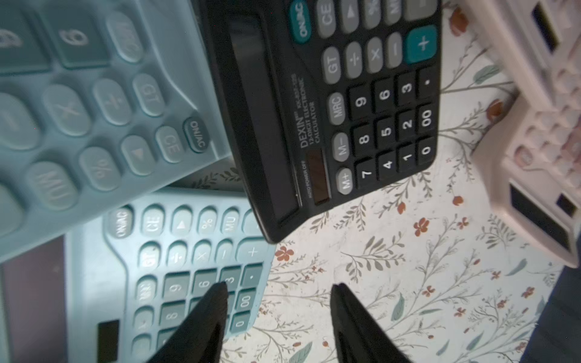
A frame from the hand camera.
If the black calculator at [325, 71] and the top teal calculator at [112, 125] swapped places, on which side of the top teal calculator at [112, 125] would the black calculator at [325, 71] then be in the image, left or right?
Left
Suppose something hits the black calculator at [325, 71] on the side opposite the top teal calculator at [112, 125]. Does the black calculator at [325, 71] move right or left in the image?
Left
